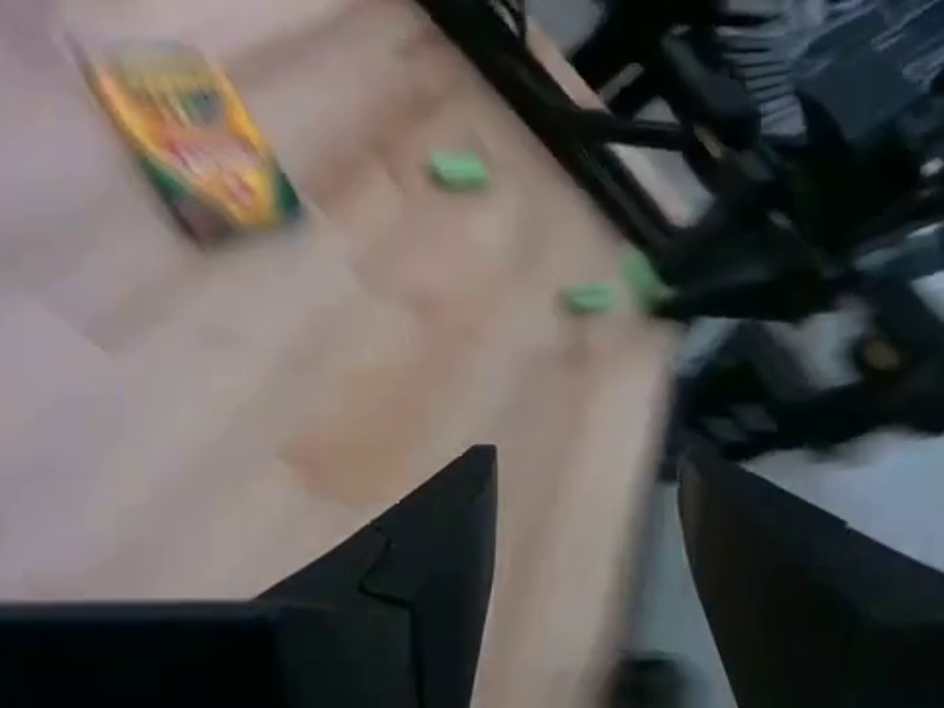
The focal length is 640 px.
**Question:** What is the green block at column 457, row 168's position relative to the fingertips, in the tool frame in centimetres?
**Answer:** Shift 7 centimetres left, 3 centimetres up and 41 centimetres forward.

